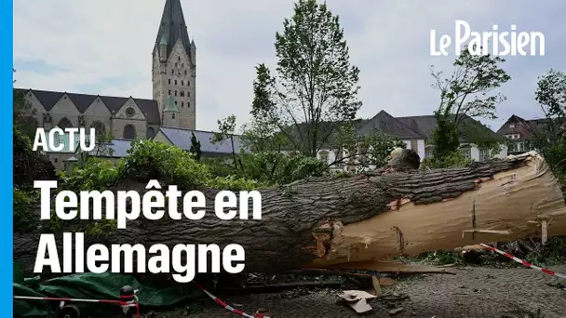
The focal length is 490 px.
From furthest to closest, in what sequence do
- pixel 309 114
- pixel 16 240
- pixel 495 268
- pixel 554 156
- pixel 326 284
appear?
1. pixel 309 114
2. pixel 554 156
3. pixel 495 268
4. pixel 326 284
5. pixel 16 240

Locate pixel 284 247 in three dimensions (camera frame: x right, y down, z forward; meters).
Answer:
(0.01, 0.88, 4.80)

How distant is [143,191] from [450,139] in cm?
2075

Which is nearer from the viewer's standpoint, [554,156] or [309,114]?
[554,156]

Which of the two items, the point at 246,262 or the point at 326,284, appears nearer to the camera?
the point at 246,262

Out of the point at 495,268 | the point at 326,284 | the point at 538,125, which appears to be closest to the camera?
the point at 326,284

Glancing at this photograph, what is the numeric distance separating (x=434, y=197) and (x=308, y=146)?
17.5m

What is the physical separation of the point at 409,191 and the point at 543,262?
4.47 metres

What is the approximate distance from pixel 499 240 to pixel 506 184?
0.58m

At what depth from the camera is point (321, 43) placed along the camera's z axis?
21.3 metres

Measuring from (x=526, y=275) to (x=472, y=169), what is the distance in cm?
295

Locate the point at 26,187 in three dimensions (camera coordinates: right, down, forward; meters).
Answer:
(-2.89, 0.32, 5.49)

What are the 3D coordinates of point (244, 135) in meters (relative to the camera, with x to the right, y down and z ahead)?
(-1.90, -1.17, 23.97)

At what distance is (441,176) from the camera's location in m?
4.91

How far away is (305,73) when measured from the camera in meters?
21.7

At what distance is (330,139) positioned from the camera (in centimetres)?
2430

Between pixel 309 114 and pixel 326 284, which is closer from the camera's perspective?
pixel 326 284

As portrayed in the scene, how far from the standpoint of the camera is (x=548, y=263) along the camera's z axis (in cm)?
779

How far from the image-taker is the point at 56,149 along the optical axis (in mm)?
4410

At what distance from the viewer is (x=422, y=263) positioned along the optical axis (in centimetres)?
814

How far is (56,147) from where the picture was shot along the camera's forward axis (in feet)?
14.4

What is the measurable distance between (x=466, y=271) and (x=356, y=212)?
346 cm

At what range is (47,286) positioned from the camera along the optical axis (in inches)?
172
